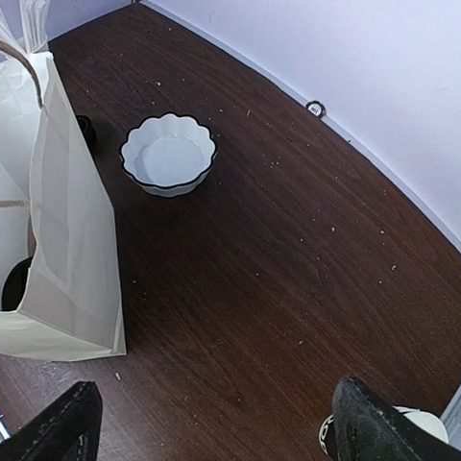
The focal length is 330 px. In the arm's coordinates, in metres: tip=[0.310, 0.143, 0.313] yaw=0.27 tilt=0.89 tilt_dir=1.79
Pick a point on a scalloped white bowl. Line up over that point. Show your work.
Scalloped white bowl: at (167, 153)
Where the gripper would land: (202, 387)
Gap right in the image ≈ -0.054 m
Gap up in the image ≈ 0.336 m
Image right, in the arm's axes = (cos(yaw), sin(yaw)) = (cos(0.27), sin(0.27)) = (0.964, 0.267)
Image up, in the arm's axes = (-sin(yaw), cos(yaw)) = (-0.267, 0.964)
Move = gap right · image right + gap up · image up = -0.054 · (0.964, 0.267) + 0.336 · (-0.267, 0.964) = (-0.142, 0.309) m
Goal = tip + move = (0.310, 0.143) + (-0.142, 0.309) = (0.168, 0.452) m
Distance to move = √((-0.142)² + 0.309²) = 0.340 m
Lined up before moving (within 0.02 m)? 0.340 ≥ 0.02, so no
